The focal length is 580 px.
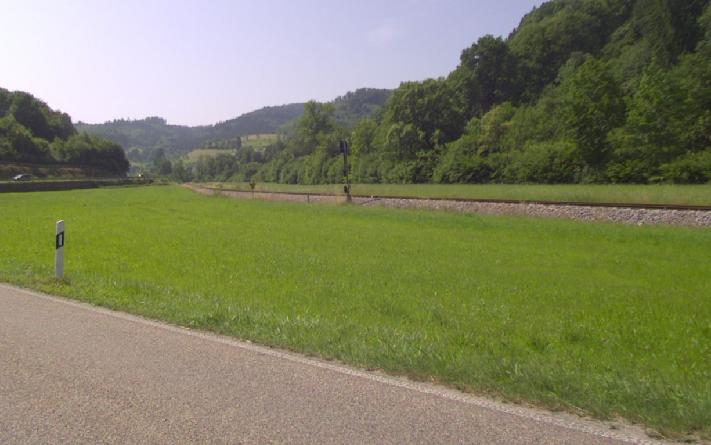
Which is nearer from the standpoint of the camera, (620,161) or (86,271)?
(86,271)

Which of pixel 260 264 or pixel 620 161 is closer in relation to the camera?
pixel 260 264

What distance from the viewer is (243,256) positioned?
15.3 meters

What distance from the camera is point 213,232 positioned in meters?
22.2

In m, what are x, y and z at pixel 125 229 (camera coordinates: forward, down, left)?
(26.11, 0.37, 10.76)

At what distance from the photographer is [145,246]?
1832 centimetres

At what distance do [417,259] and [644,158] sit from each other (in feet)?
189

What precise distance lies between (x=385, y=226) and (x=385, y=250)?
7.88 m

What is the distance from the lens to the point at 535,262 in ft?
44.9

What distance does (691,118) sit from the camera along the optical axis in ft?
223

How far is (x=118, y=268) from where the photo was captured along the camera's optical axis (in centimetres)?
1389

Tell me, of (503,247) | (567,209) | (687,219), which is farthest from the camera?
(567,209)

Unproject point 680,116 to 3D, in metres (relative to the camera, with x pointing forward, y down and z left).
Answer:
(62.80, -10.61, -32.67)

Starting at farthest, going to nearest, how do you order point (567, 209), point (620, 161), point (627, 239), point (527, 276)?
point (620, 161)
point (567, 209)
point (627, 239)
point (527, 276)

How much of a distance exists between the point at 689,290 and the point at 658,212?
15.8 metres

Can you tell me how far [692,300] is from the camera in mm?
9566

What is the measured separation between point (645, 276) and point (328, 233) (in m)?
11.7

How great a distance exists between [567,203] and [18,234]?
26.7 m

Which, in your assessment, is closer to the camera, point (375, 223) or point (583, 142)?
point (375, 223)

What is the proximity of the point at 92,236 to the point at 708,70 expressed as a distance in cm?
6849

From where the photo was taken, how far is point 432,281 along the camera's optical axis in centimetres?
1129

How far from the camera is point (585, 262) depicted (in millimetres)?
13652

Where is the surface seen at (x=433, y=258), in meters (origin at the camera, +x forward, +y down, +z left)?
(14.42, 0.83, -1.83)
